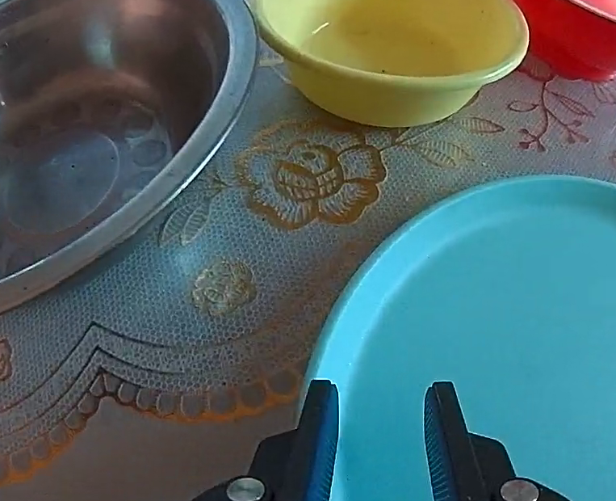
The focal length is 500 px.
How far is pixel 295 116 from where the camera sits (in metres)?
0.207

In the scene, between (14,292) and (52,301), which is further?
(52,301)

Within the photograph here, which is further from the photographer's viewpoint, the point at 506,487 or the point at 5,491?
the point at 5,491

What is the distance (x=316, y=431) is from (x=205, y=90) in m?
0.129

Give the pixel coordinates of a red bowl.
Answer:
(592, 0)

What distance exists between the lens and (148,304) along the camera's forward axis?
0.163m

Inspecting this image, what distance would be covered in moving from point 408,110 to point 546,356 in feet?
0.339

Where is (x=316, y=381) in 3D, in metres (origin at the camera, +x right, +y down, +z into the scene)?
(0.002, 0.032, 0.119)

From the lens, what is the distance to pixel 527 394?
0.142 meters

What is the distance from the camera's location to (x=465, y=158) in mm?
196

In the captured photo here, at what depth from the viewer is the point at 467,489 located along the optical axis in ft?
0.253

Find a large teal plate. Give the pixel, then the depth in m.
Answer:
[576,388], 0.142 m

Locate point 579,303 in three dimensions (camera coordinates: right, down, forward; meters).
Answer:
(0.096, 0.019, 0.157)

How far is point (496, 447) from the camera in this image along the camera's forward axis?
90 millimetres

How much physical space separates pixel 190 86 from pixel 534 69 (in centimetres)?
17.3

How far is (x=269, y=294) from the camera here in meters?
0.164

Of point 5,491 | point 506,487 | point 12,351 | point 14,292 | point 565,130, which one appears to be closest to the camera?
point 506,487

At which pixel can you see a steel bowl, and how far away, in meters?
(44,137), 0.201 meters

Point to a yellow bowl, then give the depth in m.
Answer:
(391,32), 0.231 m

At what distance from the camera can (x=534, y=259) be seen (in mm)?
166

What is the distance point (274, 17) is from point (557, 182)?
0.431 feet
